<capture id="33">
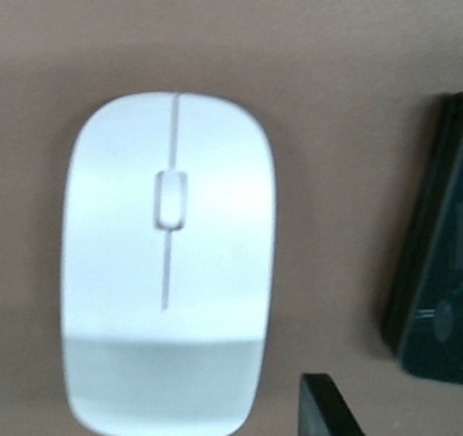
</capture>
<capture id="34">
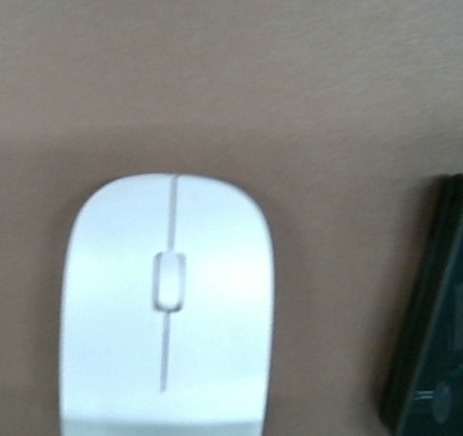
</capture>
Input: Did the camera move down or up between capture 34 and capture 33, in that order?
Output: down
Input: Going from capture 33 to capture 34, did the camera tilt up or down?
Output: up
